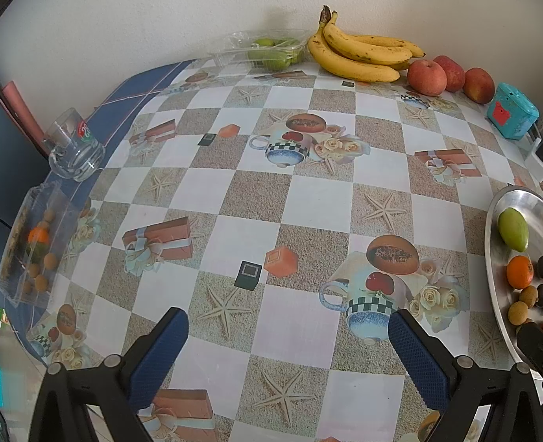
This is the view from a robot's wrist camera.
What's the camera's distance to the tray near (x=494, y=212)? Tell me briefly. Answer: The camera is 0.170 m from the tray near (x=494, y=212).
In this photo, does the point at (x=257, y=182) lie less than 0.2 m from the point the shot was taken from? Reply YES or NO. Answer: NO
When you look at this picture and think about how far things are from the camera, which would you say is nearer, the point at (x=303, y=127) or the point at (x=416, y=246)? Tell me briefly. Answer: That would be the point at (x=416, y=246).
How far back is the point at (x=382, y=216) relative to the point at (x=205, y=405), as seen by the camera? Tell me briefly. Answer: That's about 0.065 m.
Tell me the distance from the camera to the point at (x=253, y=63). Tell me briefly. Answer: Maybe 0.417 m.
